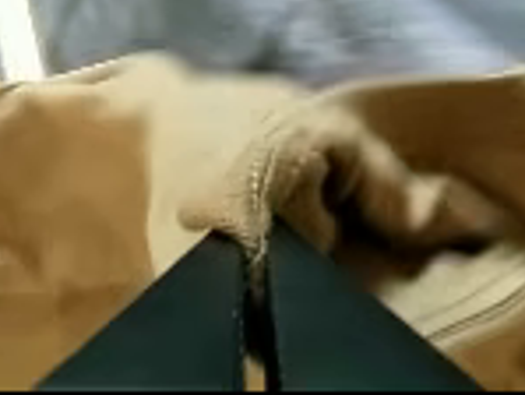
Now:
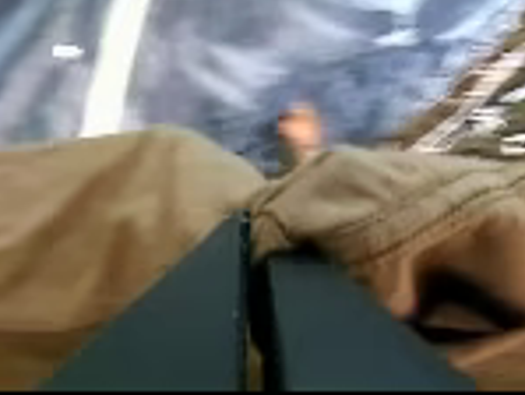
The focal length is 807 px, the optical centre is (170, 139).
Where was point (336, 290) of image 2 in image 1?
on the gripper
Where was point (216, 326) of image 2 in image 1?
on the gripper
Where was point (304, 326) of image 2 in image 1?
on the gripper
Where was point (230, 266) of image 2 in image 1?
on the gripper
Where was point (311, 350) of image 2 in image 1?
on the gripper
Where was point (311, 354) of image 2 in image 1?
on the gripper
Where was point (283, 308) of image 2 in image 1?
on the gripper
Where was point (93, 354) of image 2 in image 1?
on the gripper
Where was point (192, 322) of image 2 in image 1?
on the gripper
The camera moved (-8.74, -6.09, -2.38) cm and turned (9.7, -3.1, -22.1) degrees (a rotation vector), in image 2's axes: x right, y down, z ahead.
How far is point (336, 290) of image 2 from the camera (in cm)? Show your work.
Same point in image 1: it moves with the camera, so can't triangulate
Depth ~ 12.5 cm
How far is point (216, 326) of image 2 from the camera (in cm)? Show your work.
Same point in image 1: it moves with the camera, so can't triangulate
Depth ~ 11.4 cm
